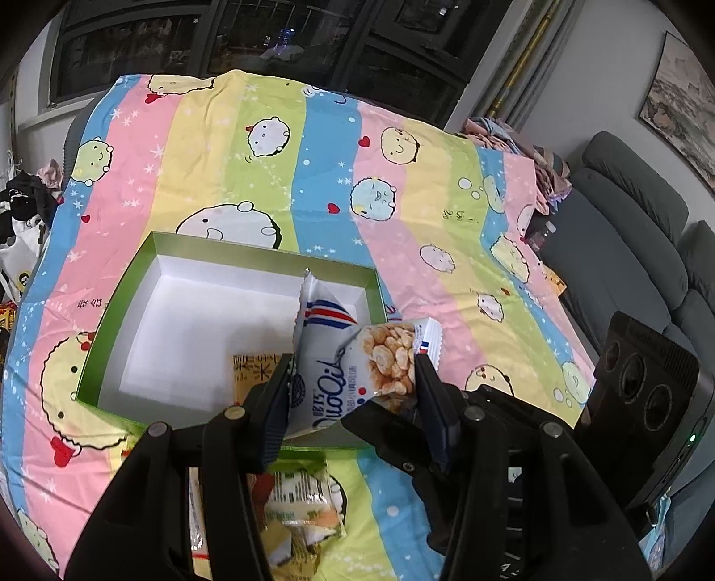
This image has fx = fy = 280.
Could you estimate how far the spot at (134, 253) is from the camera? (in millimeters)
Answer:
276 millimeters
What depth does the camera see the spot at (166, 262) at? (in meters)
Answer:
0.266 meters
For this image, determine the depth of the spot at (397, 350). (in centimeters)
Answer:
10.1 centimeters
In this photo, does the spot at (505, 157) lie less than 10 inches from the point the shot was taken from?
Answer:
nope
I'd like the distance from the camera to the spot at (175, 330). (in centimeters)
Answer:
24.6 centimeters
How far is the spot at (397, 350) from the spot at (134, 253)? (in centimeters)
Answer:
37.1 centimeters
